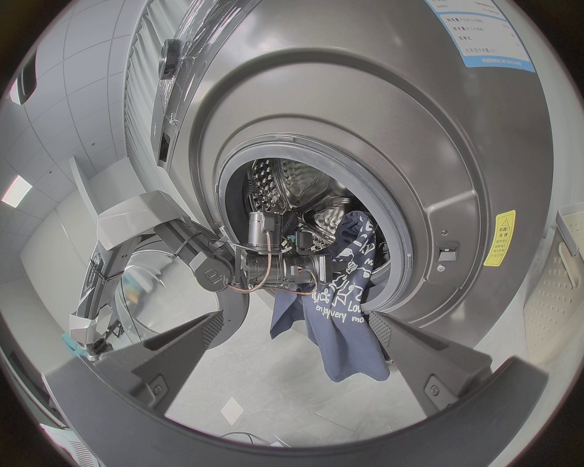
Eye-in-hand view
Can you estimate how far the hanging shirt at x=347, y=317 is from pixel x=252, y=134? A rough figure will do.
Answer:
Roughly 299 millimetres.
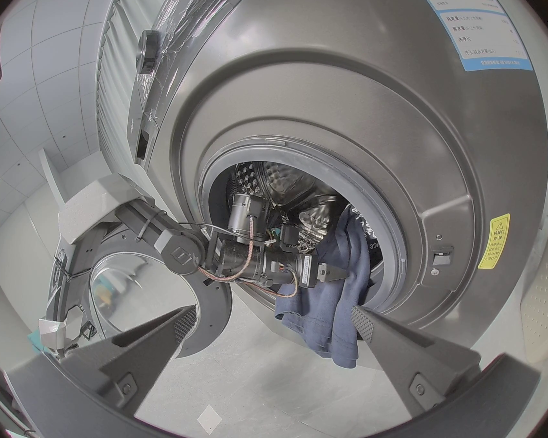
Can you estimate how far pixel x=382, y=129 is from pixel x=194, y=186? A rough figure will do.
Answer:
Roughly 270 millimetres.
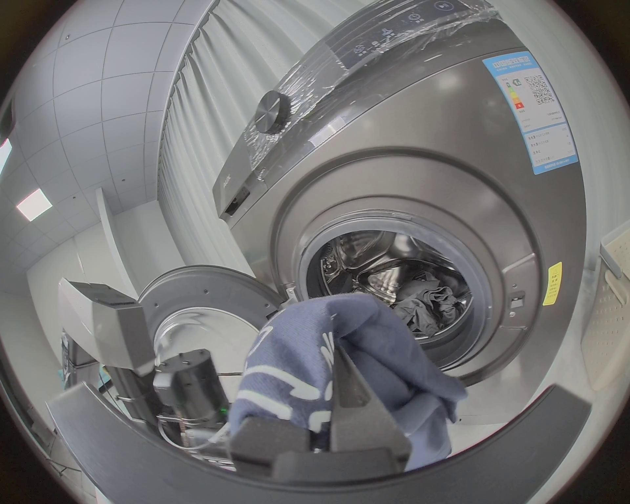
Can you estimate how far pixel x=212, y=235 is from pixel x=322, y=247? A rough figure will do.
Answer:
Roughly 1767 millimetres.
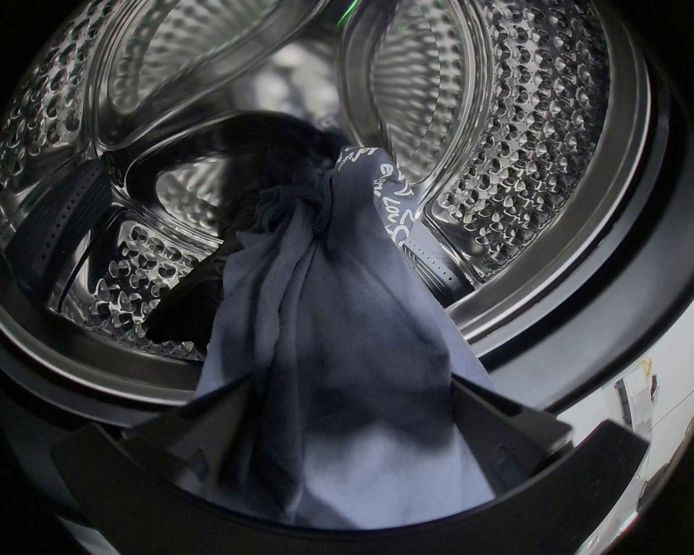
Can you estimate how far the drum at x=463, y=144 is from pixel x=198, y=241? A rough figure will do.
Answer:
Roughly 413 millimetres.
